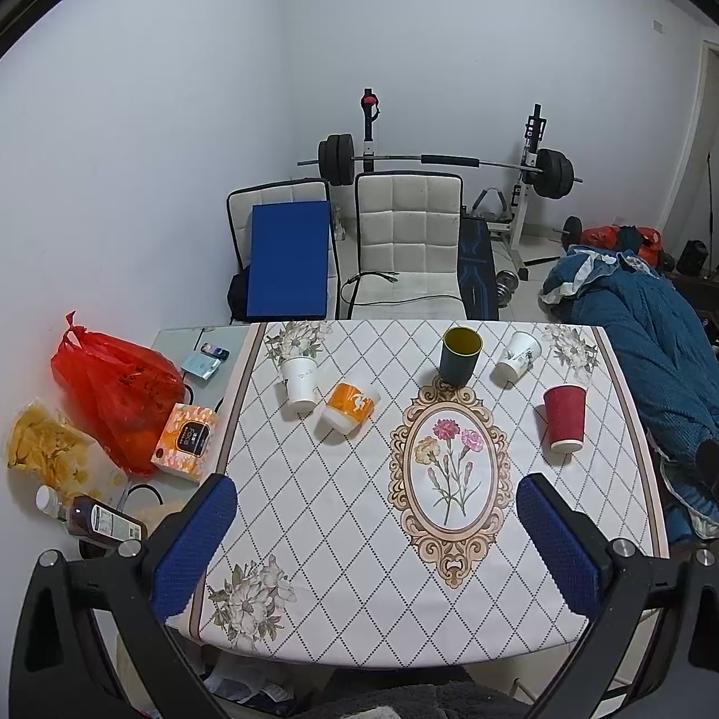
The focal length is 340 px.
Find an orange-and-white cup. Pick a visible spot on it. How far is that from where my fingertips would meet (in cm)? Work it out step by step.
Where the fingertips would meet: at (375, 464), depth ≈ 13.1 cm
Orange-and-white cup: at (353, 400), depth ≈ 56.0 cm
Ahead = object depth - fingertip depth = 56.0 - 13.1 = 42.9 cm
Right of the fingertips ≈ -3.7 cm
Down from the fingertips ≈ 0.7 cm
Straight-line distance = √(ahead² + right² + down²) = √(42.9² + (-3.7)² + 0.7²) = 43.1 cm
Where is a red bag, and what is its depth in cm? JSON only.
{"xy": [125, 387], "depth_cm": 49.8}
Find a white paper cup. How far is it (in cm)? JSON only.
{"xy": [522, 350], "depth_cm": 62.0}
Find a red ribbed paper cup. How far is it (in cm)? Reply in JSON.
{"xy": [565, 400], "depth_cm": 53.8}
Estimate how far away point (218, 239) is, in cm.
106.4
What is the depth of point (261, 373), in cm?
68.5
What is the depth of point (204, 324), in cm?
103.3
